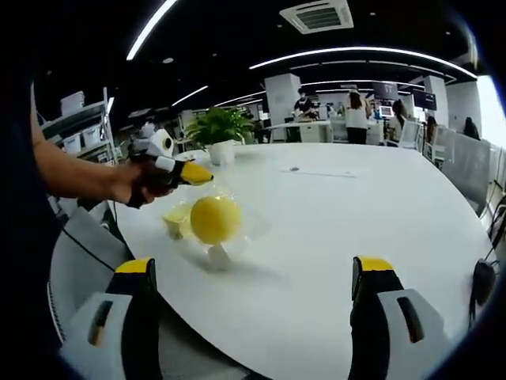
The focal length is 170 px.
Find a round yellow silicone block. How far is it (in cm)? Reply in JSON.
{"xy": [215, 217], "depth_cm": 23.4}
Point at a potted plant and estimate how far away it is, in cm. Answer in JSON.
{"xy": [213, 131], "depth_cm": 80.7}
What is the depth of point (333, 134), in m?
2.895
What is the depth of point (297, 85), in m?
4.919
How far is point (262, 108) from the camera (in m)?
5.450
